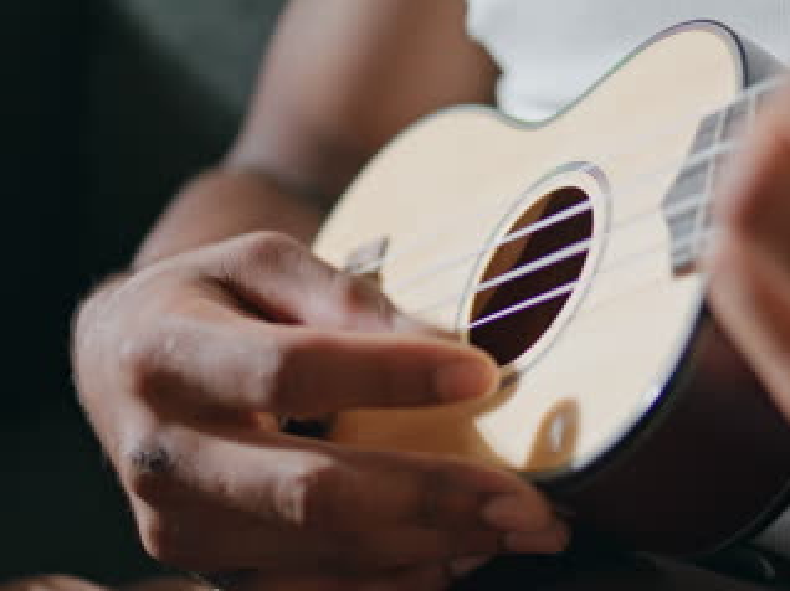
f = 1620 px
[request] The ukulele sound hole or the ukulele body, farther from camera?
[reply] ukulele sound hole
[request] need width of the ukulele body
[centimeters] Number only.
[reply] 18.2
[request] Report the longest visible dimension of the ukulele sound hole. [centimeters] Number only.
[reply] 6.6
